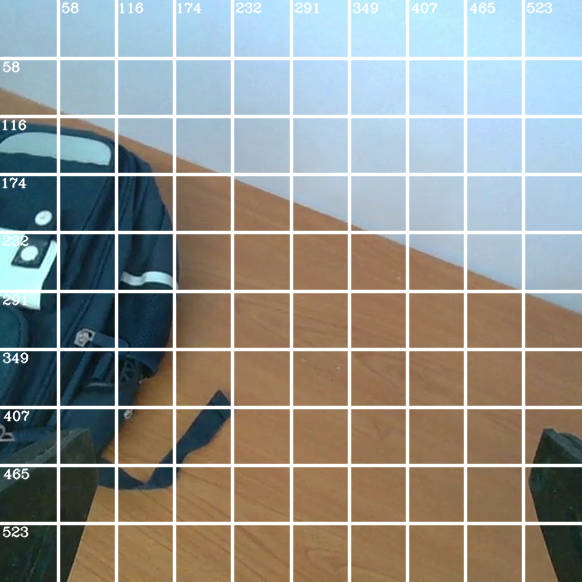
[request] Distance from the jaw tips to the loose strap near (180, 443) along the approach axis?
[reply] approx. 0.233 meters
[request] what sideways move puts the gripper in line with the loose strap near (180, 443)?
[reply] left 0.114 meters
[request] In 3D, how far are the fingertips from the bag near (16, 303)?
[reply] approx. 0.354 meters
